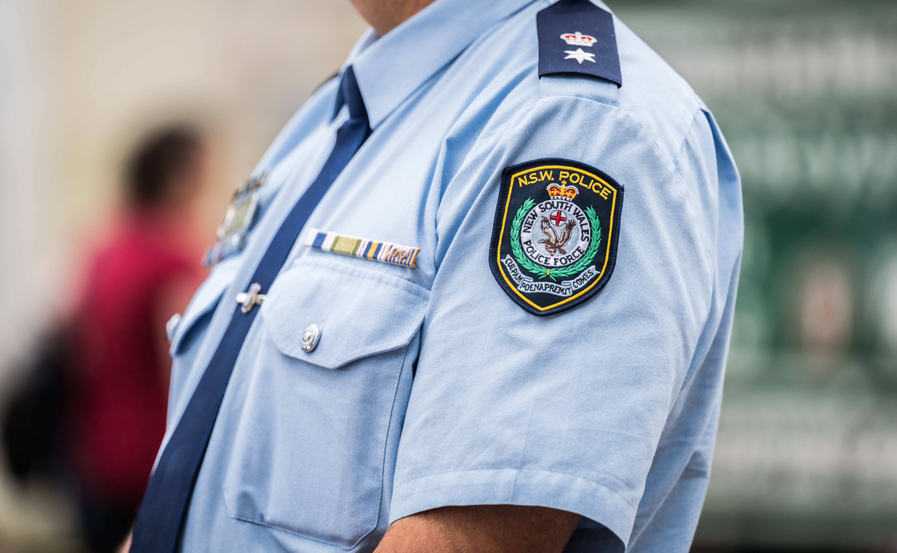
How wide do my fingers need to spread to hold the laurel wreath emblem near 544,269? (Unit: cm) Round it. Answer: It's about 5 centimetres across.
How broad is the embroidered police badge patch near 555,233? (Unit: cm) Round it. Answer: About 10 centimetres.
Any idea how wide the yellow border on patch near 608,235 is? (Unit: cm) Round it. Answer: Somewhere near 7 centimetres.
How much distance separates the camera from the embroidered police badge patch near 555,233? (Unit: cm) Round it. Answer: 76 centimetres.
